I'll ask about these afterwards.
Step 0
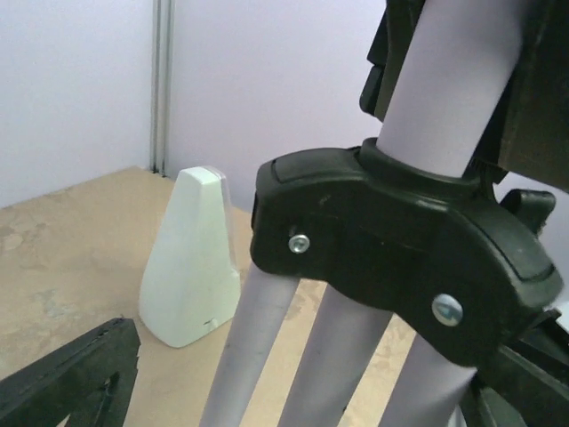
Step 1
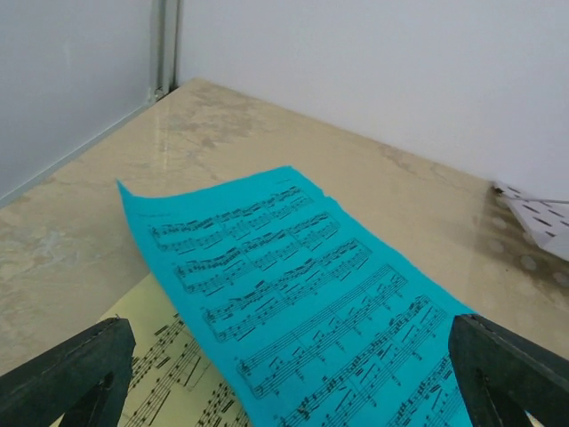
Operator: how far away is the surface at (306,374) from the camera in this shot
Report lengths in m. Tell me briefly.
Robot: Somewhere near 0.215 metres.
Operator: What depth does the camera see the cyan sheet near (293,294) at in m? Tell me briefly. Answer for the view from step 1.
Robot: Around 0.262 metres.
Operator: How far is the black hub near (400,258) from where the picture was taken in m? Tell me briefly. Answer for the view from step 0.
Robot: 0.077 metres or so.
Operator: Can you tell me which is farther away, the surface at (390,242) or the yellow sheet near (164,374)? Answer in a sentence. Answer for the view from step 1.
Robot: The surface at (390,242) is further.
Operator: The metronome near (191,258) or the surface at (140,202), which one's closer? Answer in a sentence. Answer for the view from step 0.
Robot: The metronome near (191,258) is closer to the camera.
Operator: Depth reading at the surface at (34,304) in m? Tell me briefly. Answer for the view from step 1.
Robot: Around 0.207 metres.
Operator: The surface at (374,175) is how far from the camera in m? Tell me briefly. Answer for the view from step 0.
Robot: 0.075 metres, roughly.
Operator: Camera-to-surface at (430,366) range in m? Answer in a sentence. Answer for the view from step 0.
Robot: It's 0.078 metres away.
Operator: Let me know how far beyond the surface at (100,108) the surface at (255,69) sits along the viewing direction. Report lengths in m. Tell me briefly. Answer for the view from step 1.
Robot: Something like 0.092 metres.
